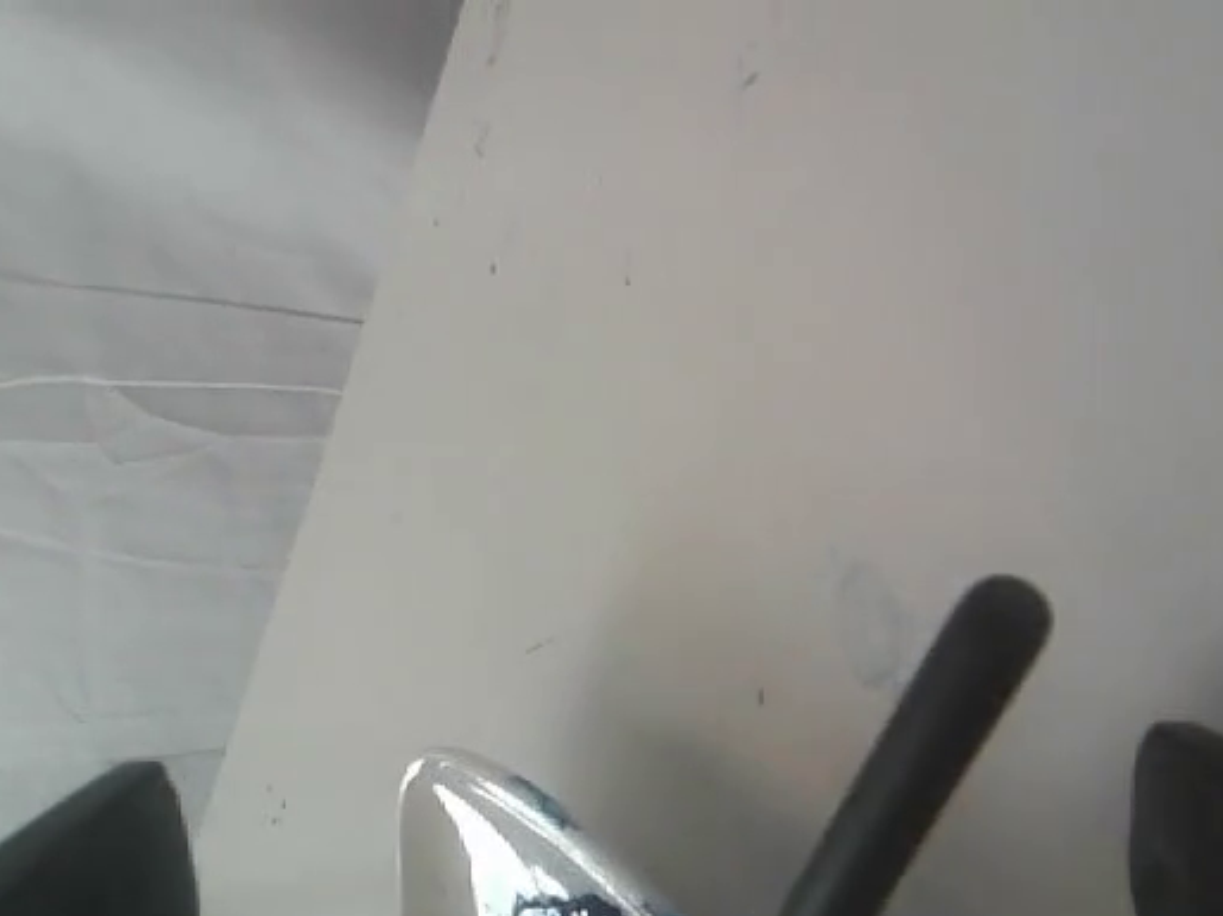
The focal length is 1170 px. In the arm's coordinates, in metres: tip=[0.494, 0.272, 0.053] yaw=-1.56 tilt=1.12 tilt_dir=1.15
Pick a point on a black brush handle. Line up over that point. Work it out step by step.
Black brush handle: pixel (986, 648)
Going straight down, the gripper lands at: (1025, 807)
Error right in the picture ≈ 0.027 m (as if seen from straight overhead; perspective puts the point's pixel left of the landing spot)
Error up in the picture ≈ 0.023 m
Picture right, in the arm's axes = (cos(yaw), sin(yaw)) = (cos(-1.56), sin(-1.56)) = (0.011, -1.000)
Picture up, in the arm's axes = (-sin(yaw), cos(yaw)) = (1.000, 0.011)
Move = error right × picture right + error up × picture up = 0.027 × (0.011, -1.000) + 0.023 × (1.000, 0.011) = (0.023, -0.027) m
Target = tip + move = (0.494, 0.272) + (0.023, -0.027) = (0.517, 0.245) m
Distance to move = √(0.023² + (-0.027)²) = 0.035 m
Lined up to begin with (within 0.02 m)? 0.035 ≥ 0.02, so no
